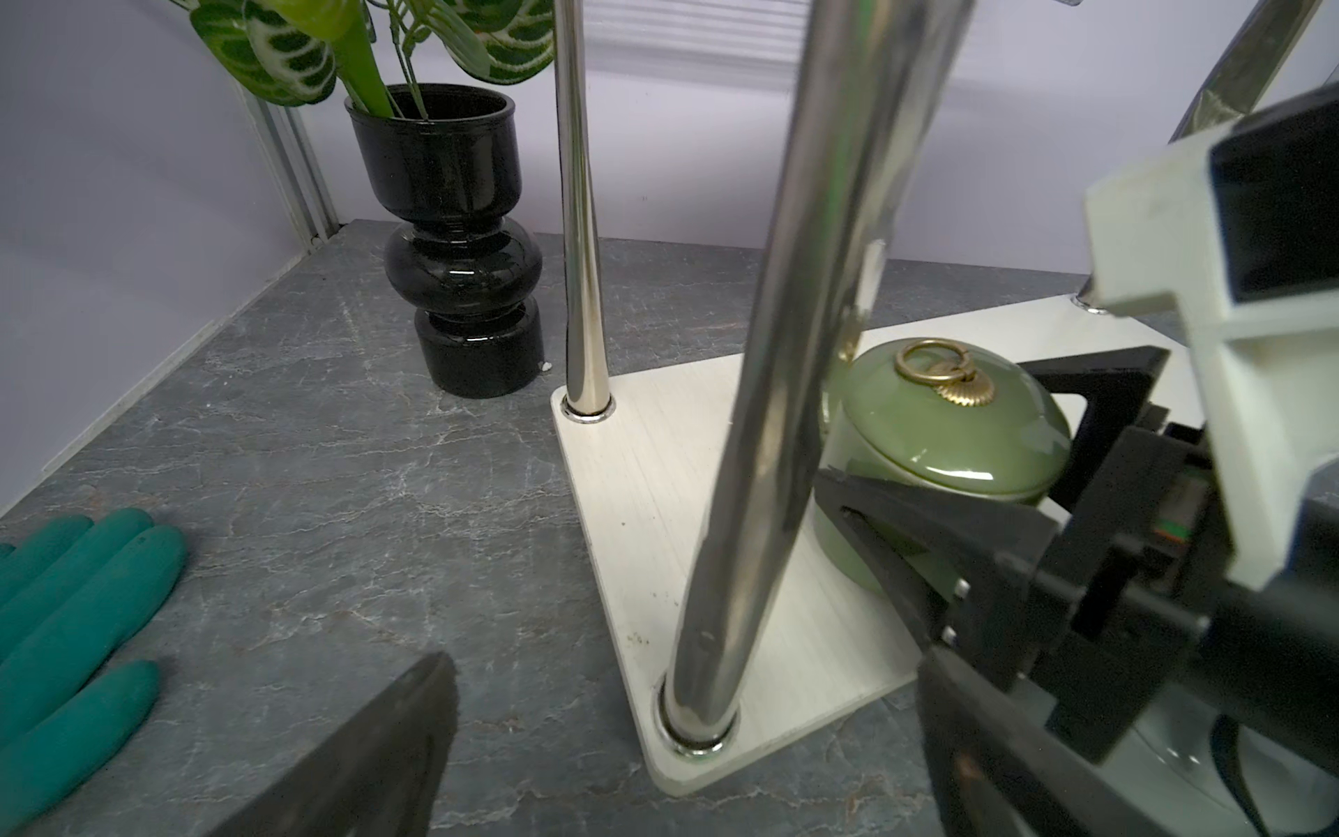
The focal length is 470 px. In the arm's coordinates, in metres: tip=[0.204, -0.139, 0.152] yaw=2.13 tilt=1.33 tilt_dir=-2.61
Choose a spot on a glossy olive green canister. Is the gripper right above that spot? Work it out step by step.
Glossy olive green canister: pixel (943, 441)
Spot straight below the gripper: (636, 833)
Offset right in the image ≈ 0.085 m
Offset up in the image ≈ 0.068 m
Image right, in the arm's axes = (cos(yaw), sin(yaw)) = (cos(2.13), sin(2.13)) = (-0.531, 0.848)
Image up, in the arm's axes = (-sin(yaw), cos(yaw)) = (-0.848, -0.531)
Move = offset right · image right + offset up · image up = 0.085 · (-0.531, 0.848) + 0.068 · (-0.848, -0.531) = (-0.103, 0.036) m
Goal = tip + move = (0.204, -0.139) + (-0.103, 0.036) = (0.101, -0.103) m
Distance to move = √((-0.103)² + 0.036²) = 0.109 m
Lined up (within 0.02 m)? 0.109 ≥ 0.02, so no
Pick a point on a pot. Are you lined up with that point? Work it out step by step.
Pot: pixel (465, 238)
Spot straight below the gripper: (636, 833)
Offset right in the image ≈ -0.131 m
Offset up in the image ≈ 0.256 m
Image right, in the arm's axes = (cos(yaw), sin(yaw)) = (cos(2.13), sin(2.13)) = (-0.531, 0.848)
Image up, in the arm's axes = (-sin(yaw), cos(yaw)) = (-0.848, -0.531)
Move = offset right · image right + offset up · image up = -0.131 · (-0.531, 0.848) + 0.256 · (-0.848, -0.531) = (-0.148, -0.247) m
Goal = tip + move = (0.204, -0.139) + (-0.148, -0.247) = (0.056, -0.386) m
Distance to move = √((-0.148)² + (-0.247)²) = 0.288 m
Lined up (within 0.02 m)? 0.288 ≥ 0.02, so no
